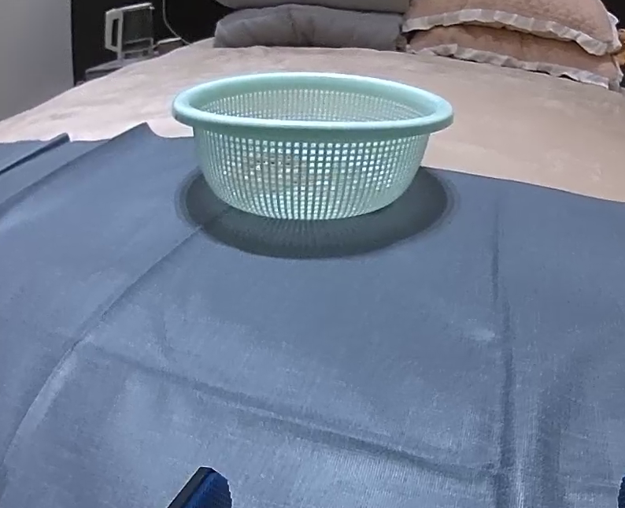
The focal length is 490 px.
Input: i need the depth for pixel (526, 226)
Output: Pixel (526, 226) sits about 13.0 in away.
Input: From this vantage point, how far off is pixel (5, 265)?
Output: Somewhere near 11.7 in.
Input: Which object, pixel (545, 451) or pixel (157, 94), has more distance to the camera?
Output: Pixel (157, 94) sits farther back.
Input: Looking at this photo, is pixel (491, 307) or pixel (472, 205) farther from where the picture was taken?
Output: My answer is pixel (472, 205).
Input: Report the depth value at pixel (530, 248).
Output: It's about 11.9 in away.
